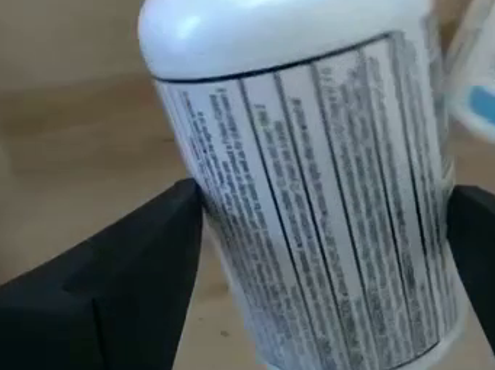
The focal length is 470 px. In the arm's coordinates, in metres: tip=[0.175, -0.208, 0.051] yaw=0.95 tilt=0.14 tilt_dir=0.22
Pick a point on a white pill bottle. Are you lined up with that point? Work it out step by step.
White pill bottle: pixel (301, 129)
Spot straight below the gripper: (326, 201)
Error right in the picture: about -0.009 m
Error up in the picture: about 0.027 m
Picture right, in the arm's axes = (cos(yaw), sin(yaw)) = (cos(0.95), sin(0.95)) = (0.582, 0.813)
Picture up, in the arm's axes = (-sin(yaw), cos(yaw)) = (-0.813, 0.582)
Move = error right * picture right + error up * picture up = -0.009 * (0.582, 0.813) + 0.027 * (-0.813, 0.582) = (-0.027, 0.008) m
Target = tip + move = (0.175, -0.208) + (-0.027, 0.008) = (0.148, -0.200) m
Length of the move = sqrt((-0.027)^2 + 0.008^2) = 0.028 m
Lined up (within 0.02 m)? 0.028 >= 0.02, so no
